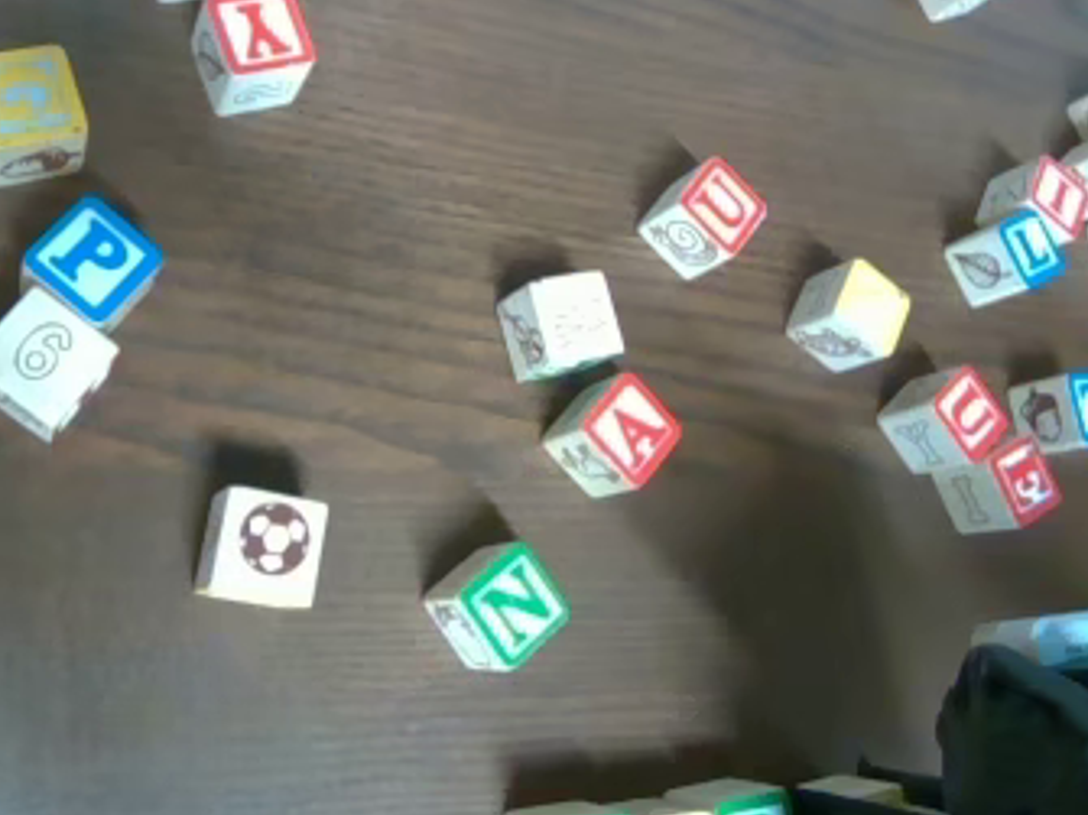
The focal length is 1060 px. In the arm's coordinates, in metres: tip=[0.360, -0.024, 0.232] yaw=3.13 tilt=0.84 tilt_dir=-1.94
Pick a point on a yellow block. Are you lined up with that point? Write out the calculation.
Yellow block: pixel (21, 95)
Going straight down, the gripper lands at: (114, 686)
Offset right in the image ≈ -0.047 m
Offset up in the image ≈ 0.165 m
Image right, in the arm's axes = (cos(yaw), sin(yaw)) = (cos(3.13), sin(3.13)) = (-1.000, 0.012)
Image up, in the arm's axes = (-sin(yaw), cos(yaw)) = (-0.012, -1.000)
Move = offset right × image right + offset up × image up = -0.047 × (-1.000, 0.012) + 0.165 × (-0.012, -1.000) = (0.045, -0.166) m
Target = tip + move = (0.360, -0.024) + (0.045, -0.166) = (0.405, -0.190) m
Length of the move = √(0.045² + (-0.166)²) = 0.172 m
Lined up (within 0.02 m)? 0.172 ≥ 0.02, so no
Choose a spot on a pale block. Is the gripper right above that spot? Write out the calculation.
Pale block: pixel (267, 527)
Going straight down, the gripper lands at: (114, 686)
Offset right in the image ≈ 0.035 m
Offset up in the image ≈ 0.044 m
Image right, in the arm's axes = (cos(yaw), sin(yaw)) = (cos(3.13), sin(3.13)) = (-1.000, 0.012)
Image up, in the arm's axes = (-sin(yaw), cos(yaw)) = (-0.012, -1.000)
Move = offset right × image right + offset up × image up = 0.035 × (-1.000, 0.012) + 0.044 × (-0.012, -1.000) = (-0.036, -0.044) m
Target = tip + move = (0.360, -0.024) + (-0.036, -0.044) = (0.324, -0.068) m
Length of the move = √((-0.036)² + (-0.044)²) = 0.057 m
Lined up (within 0.02 m)? 0.057 ≥ 0.02, so no
